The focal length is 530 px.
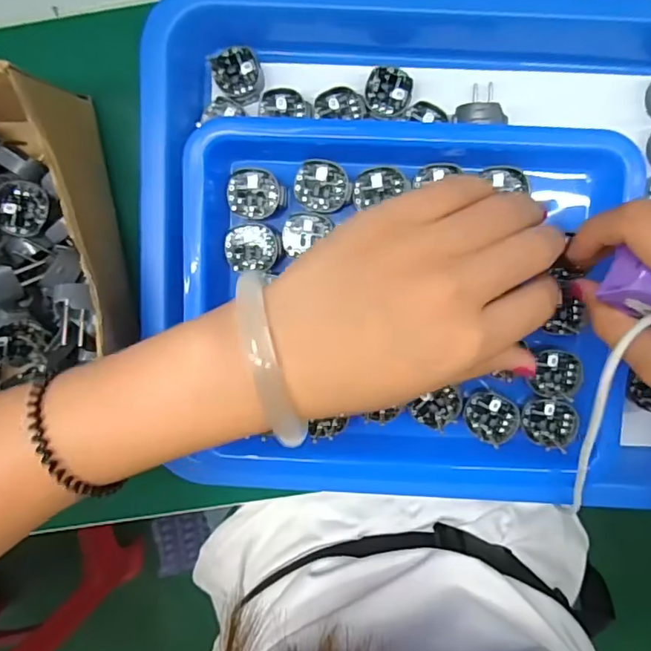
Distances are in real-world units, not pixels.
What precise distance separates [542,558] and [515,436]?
0.462 ft

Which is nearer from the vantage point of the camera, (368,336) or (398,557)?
(368,336)

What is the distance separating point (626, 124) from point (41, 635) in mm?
972

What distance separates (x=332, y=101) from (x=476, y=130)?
0.080m

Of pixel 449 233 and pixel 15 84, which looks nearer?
pixel 449 233

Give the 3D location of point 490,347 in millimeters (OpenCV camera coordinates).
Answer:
(60, 8, 187)

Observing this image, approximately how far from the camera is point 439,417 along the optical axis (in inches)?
10.80

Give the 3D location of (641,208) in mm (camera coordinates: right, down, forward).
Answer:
(117, -43, 187)

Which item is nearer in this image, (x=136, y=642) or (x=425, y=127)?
(x=425, y=127)

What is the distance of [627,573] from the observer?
1091 mm

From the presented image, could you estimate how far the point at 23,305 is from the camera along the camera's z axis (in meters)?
0.290

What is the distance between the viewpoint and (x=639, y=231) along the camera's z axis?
0.184 m

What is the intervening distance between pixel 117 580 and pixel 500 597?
0.926 metres

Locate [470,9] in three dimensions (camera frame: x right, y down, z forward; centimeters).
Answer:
(8.3, -18.0, 29.1)

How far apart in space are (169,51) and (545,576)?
1.297 feet

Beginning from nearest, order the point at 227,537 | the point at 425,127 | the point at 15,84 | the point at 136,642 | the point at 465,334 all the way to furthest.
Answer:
the point at 465,334, the point at 15,84, the point at 425,127, the point at 227,537, the point at 136,642

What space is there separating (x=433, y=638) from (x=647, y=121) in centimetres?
29.1

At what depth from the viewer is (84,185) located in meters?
0.266

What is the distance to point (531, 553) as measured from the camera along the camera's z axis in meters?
0.351

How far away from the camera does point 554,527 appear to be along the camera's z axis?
0.366m

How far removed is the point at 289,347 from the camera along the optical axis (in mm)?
183

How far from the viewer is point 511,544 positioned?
343mm

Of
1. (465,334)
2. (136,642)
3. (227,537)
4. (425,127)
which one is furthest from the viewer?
(136,642)
